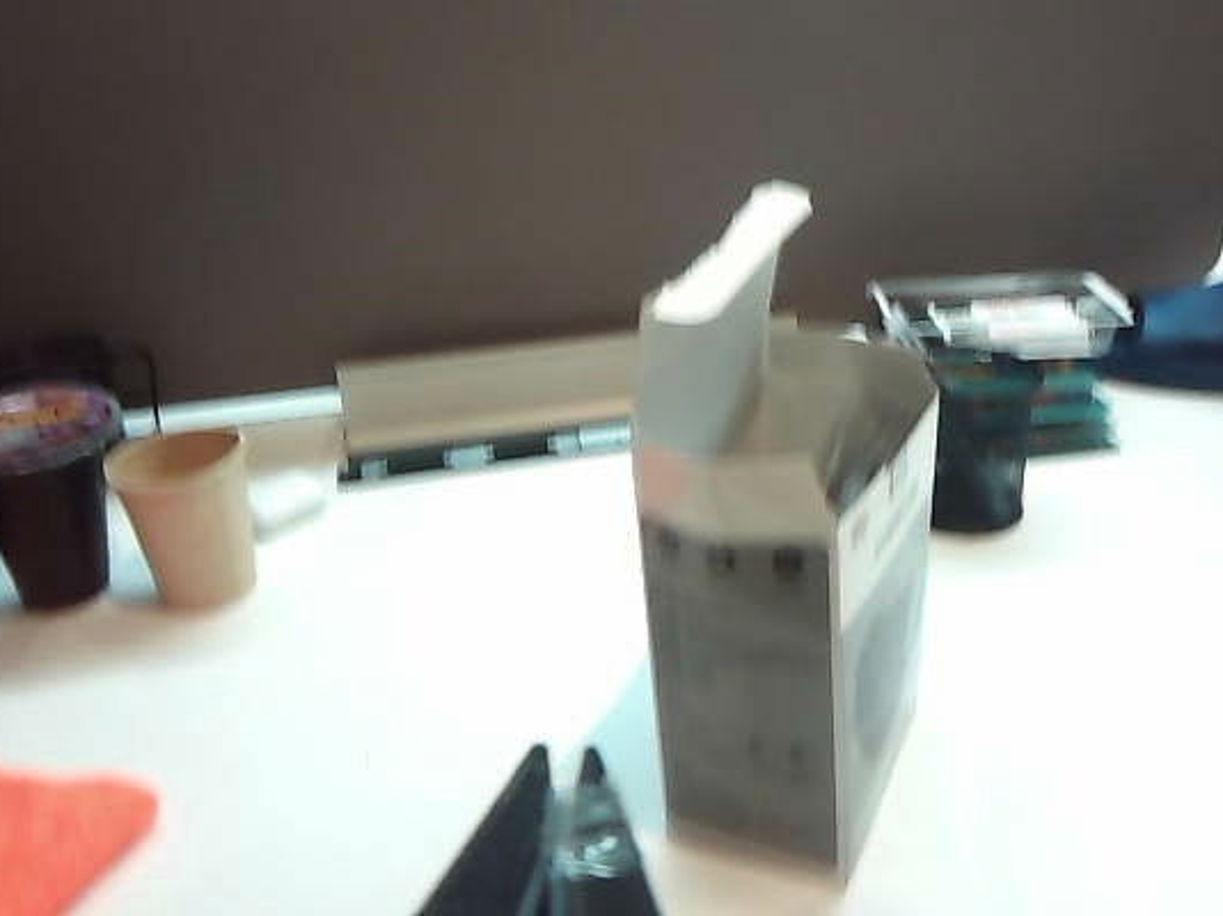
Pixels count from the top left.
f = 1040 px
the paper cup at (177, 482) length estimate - 0.099 metres
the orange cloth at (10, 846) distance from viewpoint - 0.435 metres
